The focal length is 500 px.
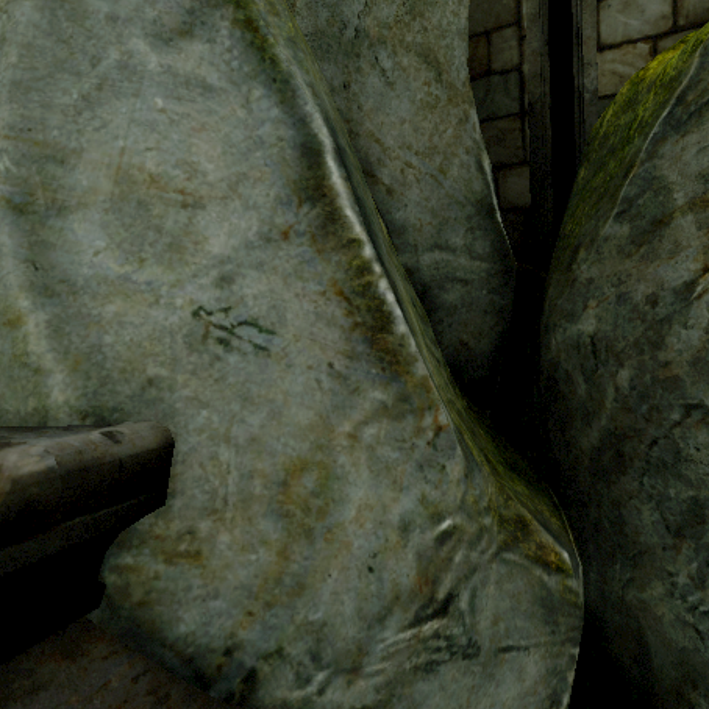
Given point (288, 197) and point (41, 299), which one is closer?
point (41, 299)

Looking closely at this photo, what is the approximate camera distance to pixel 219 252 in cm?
113

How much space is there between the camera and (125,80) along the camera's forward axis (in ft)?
3.64

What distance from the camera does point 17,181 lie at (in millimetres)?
1052

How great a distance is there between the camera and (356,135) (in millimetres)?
2011

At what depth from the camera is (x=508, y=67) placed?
3.22 m

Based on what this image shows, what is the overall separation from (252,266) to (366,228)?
12.0 inches

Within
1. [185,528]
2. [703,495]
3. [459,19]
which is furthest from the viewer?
[459,19]

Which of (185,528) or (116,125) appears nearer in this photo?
(185,528)

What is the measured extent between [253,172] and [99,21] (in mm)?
492

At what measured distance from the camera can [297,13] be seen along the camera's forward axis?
5.97 feet

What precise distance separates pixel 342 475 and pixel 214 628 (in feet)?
1.31

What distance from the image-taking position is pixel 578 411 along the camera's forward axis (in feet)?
6.51

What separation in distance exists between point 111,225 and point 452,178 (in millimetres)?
1617

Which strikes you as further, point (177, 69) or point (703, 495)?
point (703, 495)

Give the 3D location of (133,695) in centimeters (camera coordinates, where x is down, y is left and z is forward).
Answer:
(60, 39, 88)

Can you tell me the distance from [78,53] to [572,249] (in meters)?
1.82

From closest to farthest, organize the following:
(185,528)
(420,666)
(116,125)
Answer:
(185,528) → (116,125) → (420,666)

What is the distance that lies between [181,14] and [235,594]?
132cm

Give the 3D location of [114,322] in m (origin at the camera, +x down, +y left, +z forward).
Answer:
(-0.07, 0.52, 1.05)

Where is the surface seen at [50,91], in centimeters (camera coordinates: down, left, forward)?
(-60, 69, 108)

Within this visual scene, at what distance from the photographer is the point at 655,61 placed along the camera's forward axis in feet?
7.09

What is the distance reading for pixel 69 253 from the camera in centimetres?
105
